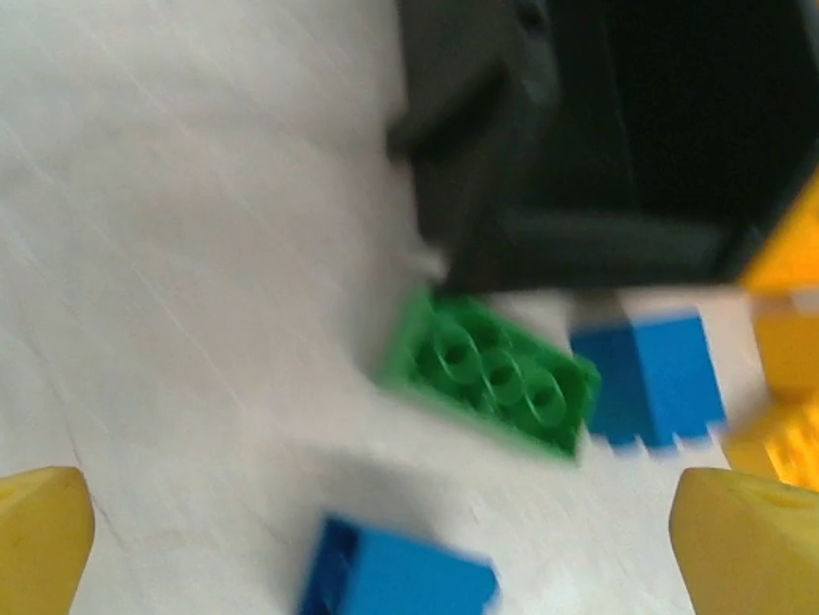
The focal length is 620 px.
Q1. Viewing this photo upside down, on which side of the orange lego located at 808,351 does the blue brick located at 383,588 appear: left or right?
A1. right

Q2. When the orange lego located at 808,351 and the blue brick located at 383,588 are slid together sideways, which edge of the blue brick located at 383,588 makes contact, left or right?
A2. right

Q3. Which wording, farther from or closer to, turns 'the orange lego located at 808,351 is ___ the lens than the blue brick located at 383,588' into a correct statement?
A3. farther from

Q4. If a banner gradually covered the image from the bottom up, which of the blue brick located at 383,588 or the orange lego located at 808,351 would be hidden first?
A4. the blue brick

